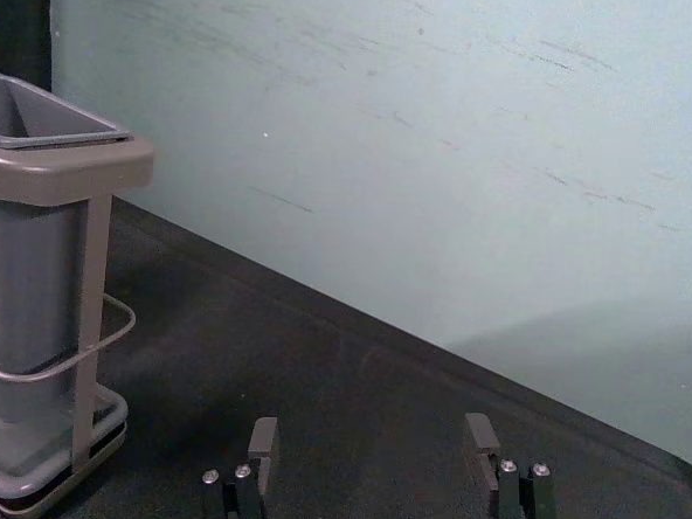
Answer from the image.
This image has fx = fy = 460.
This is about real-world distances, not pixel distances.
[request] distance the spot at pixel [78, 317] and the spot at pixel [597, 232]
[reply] 63.2 centimetres
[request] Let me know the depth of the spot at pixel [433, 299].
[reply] 72.6 centimetres
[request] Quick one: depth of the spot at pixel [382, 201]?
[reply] 69.4 centimetres
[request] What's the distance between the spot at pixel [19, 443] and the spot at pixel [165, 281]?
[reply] 18.4 centimetres
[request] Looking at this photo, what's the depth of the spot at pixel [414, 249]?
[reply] 70.6 centimetres
